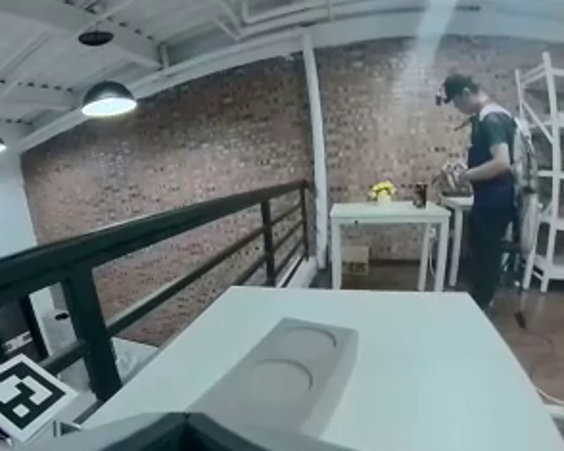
* **camera-to-box at (292, 361) distance (centimeters):** 34
* **camera-to-surface at (211, 388) distance (centimeters):** 28
* **camera-to-surface at (327, 133) distance (centimeters):** 325
* **camera-to-surface at (363, 233) distance (centimeters):** 334
* **camera-to-surface at (348, 183) distance (centimeters):** 328
* **camera-to-surface at (367, 93) distance (centimeters):** 309
